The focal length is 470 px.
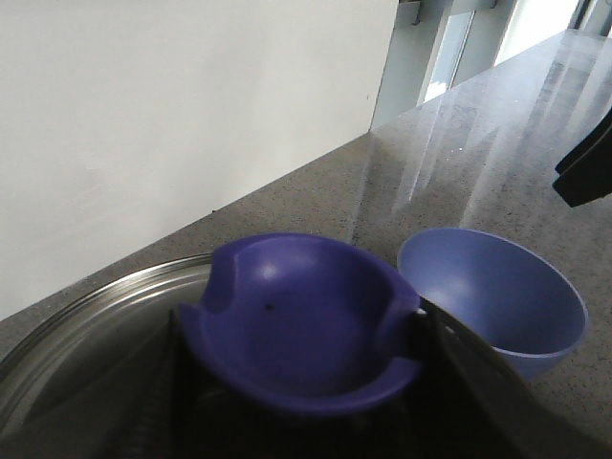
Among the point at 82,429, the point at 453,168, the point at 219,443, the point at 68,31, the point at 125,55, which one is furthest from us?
the point at 453,168

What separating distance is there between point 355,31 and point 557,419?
60.6 centimetres

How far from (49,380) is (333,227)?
0.392m

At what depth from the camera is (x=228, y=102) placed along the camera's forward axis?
0.471 m

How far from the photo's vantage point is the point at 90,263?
0.410 meters

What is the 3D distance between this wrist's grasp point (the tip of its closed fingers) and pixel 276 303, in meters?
0.013

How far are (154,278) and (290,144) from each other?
44.0cm

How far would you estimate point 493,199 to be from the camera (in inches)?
25.30

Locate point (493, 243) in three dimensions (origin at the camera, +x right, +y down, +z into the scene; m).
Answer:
(0.168, 0.030, 0.426)

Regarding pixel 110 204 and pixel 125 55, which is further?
pixel 110 204

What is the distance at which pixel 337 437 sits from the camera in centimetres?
9.8

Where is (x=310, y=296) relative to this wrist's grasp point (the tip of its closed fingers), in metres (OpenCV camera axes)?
(0.001, -0.010, 0.009)

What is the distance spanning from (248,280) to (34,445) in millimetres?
66

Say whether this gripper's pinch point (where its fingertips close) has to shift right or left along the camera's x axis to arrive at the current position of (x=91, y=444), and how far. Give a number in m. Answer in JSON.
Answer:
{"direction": "left", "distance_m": 0.028}

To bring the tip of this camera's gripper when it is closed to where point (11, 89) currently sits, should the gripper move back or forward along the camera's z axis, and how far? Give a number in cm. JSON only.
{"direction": "forward", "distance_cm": 18.2}

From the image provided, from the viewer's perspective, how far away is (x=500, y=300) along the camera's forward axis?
428 millimetres

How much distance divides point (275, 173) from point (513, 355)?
1.218 ft

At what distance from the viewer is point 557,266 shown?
53.1cm

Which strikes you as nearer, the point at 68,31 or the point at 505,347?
the point at 68,31

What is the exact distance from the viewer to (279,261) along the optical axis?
0.130 meters

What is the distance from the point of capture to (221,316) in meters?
0.110

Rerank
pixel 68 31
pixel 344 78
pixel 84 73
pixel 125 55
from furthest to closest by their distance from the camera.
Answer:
pixel 344 78
pixel 125 55
pixel 84 73
pixel 68 31

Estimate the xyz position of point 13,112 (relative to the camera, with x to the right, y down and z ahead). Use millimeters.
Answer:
(-188, -63, 305)

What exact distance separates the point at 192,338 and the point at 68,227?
32.8 centimetres

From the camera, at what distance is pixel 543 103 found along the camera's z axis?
3.366 ft

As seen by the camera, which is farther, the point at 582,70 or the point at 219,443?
the point at 582,70

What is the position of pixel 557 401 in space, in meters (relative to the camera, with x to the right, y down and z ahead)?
(0.196, 0.149, 0.373)
